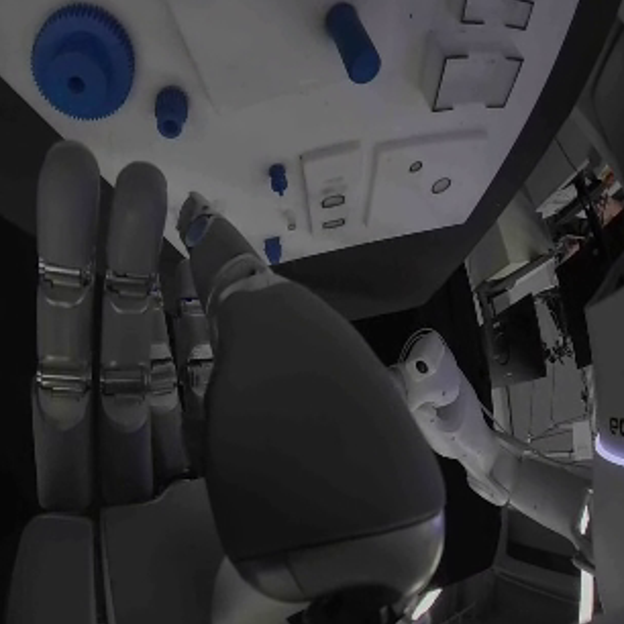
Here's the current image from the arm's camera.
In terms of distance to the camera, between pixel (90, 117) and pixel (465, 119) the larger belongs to pixel (465, 119).
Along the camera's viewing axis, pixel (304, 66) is 138 millimetres out.
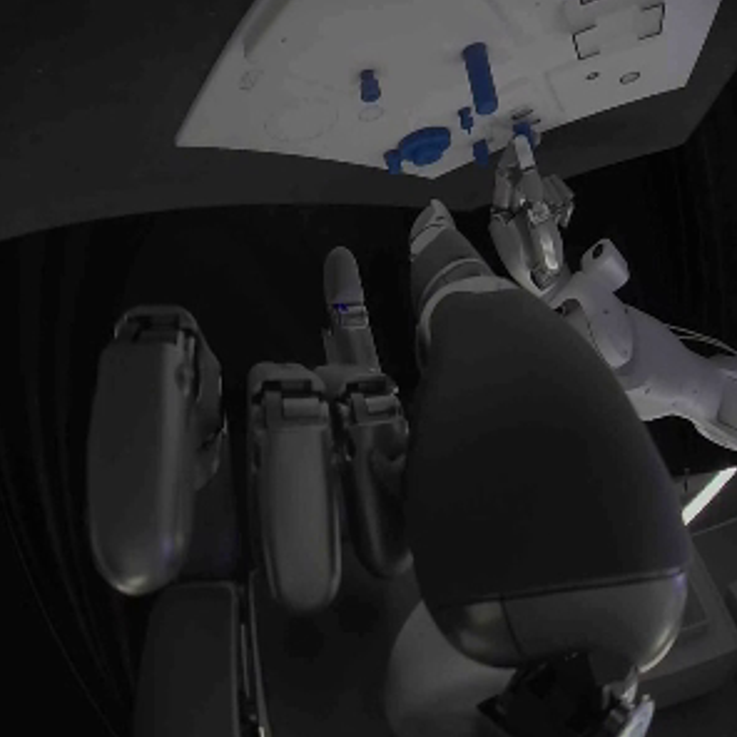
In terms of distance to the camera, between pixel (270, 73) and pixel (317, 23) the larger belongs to pixel (270, 73).
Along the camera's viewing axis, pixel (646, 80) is 216 millimetres out.
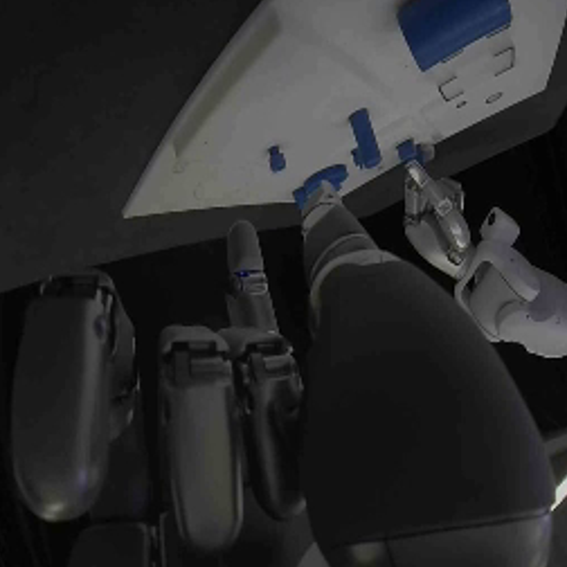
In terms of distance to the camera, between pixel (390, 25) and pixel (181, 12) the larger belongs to pixel (390, 25).
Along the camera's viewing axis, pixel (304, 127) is 227 millimetres out.
